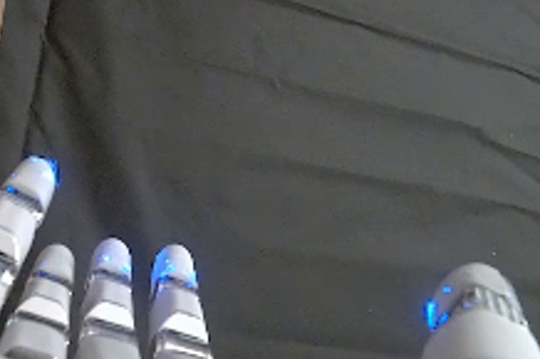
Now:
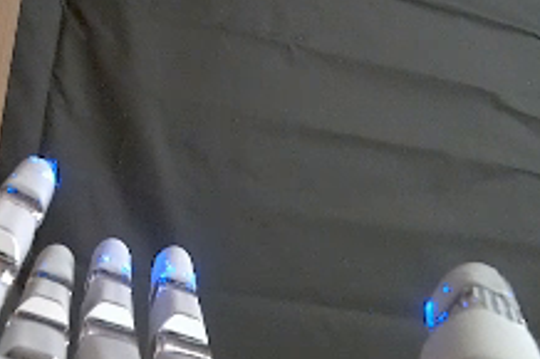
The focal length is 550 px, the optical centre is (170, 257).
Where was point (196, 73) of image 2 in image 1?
[179, 107]
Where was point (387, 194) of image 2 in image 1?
[373, 230]
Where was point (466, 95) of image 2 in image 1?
[451, 130]
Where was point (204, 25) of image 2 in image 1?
[186, 60]
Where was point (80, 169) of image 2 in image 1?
[59, 205]
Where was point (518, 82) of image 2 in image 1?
[503, 118]
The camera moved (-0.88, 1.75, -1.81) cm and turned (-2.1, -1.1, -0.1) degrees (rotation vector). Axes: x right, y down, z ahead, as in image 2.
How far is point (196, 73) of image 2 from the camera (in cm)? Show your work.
In image 1: (179, 107)
Lens distortion: small, but non-square pixels can throw off triangulation
Depth by eye: about 66.6 cm
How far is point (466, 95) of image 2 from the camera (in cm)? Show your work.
In image 1: (451, 130)
Lens distortion: small, but non-square pixels can throw off triangulation
Depth by eye: about 72.0 cm
